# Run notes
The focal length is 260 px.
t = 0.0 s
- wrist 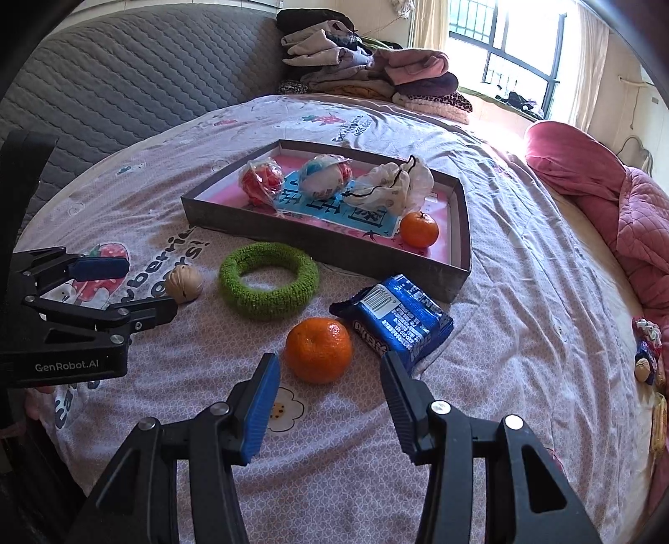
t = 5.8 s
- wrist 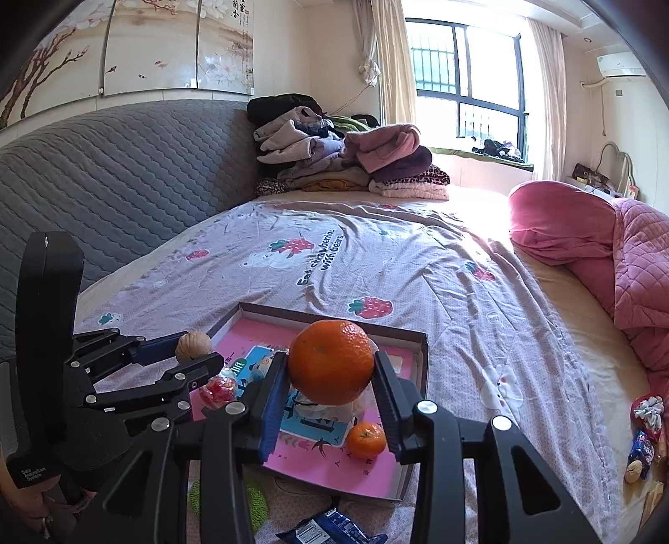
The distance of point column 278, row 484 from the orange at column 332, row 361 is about 19.1 cm.
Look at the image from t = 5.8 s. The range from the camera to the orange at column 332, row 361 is 10.1 cm.
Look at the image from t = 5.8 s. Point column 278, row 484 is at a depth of 19.4 cm.
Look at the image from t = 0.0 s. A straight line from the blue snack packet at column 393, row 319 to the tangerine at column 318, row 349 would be 5.5 cm long.
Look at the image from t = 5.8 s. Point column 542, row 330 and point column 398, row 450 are 41.1 cm apart.
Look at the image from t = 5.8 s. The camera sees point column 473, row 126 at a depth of 233.2 cm.
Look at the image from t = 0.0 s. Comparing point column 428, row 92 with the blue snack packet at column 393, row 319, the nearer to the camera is the blue snack packet at column 393, row 319.
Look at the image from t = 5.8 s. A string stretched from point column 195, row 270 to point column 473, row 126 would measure 340.7 cm.
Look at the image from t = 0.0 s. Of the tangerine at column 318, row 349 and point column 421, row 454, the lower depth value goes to point column 421, row 454.
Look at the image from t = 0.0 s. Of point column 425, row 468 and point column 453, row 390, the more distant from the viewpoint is point column 453, row 390.
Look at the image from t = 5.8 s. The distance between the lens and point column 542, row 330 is 31.5 cm.
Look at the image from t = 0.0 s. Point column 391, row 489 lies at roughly 11.0 cm from the camera.
